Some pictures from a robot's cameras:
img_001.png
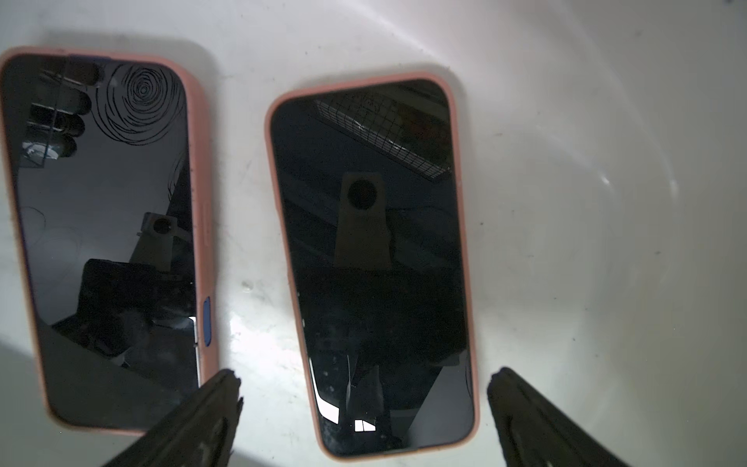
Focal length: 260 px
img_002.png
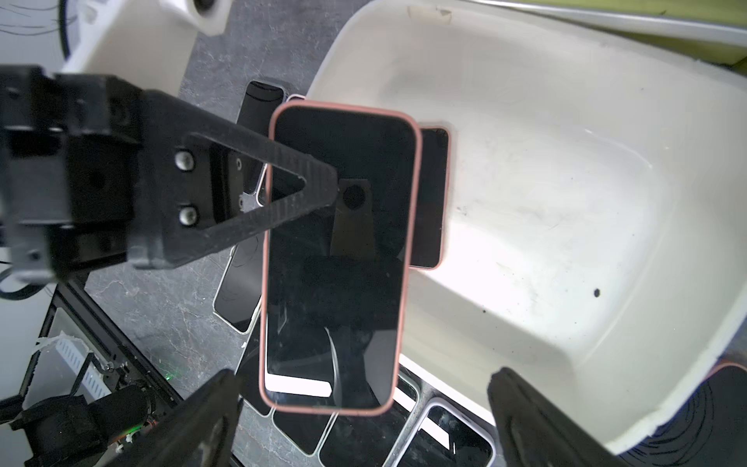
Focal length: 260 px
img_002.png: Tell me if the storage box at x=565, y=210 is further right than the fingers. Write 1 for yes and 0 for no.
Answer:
1
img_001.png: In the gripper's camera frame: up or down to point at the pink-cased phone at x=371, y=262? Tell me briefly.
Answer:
Up, in the camera frame.
